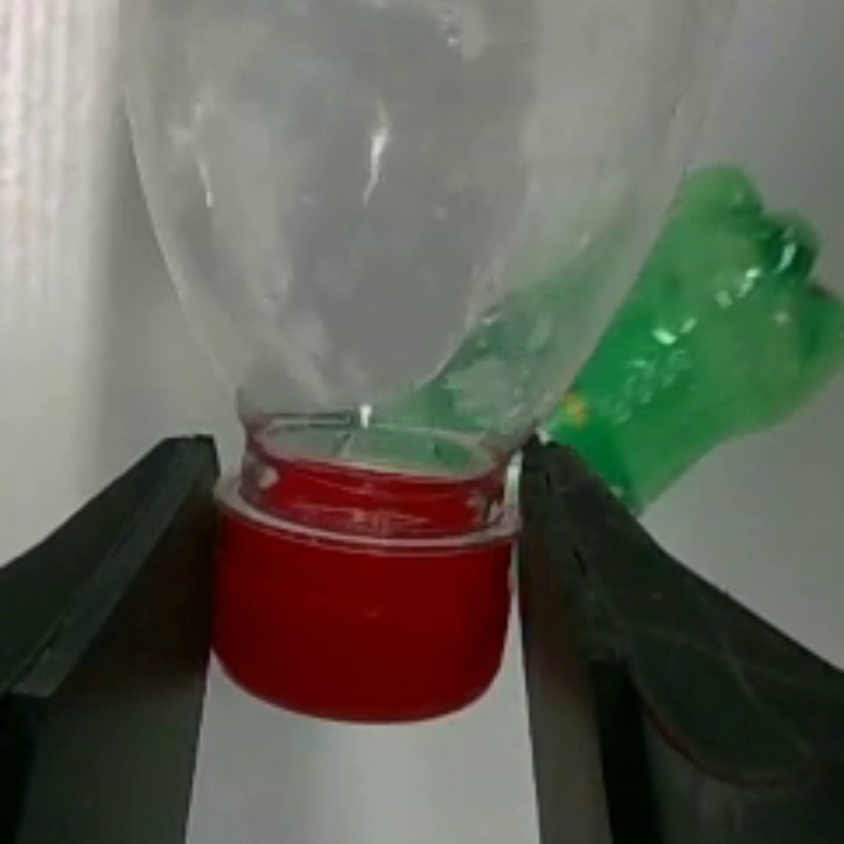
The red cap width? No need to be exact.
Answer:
0.03 meters
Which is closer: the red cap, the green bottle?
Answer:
the red cap
